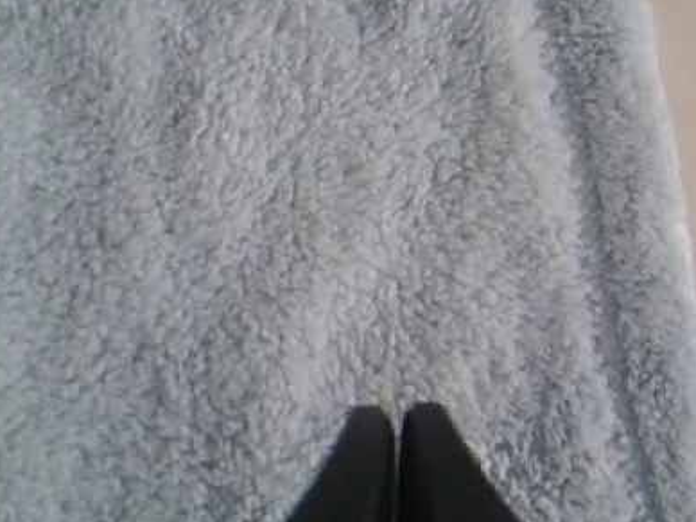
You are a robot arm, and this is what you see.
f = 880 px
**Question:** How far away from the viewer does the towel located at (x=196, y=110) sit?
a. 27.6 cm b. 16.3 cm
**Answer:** b

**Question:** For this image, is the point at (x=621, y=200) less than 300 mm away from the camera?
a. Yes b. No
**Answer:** a

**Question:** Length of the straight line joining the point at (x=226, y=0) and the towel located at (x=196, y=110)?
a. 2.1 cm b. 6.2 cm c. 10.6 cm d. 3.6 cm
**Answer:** a

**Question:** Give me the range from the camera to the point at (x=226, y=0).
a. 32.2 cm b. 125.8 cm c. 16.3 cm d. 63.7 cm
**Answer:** c

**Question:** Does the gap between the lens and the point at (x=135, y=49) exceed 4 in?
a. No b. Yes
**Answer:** b

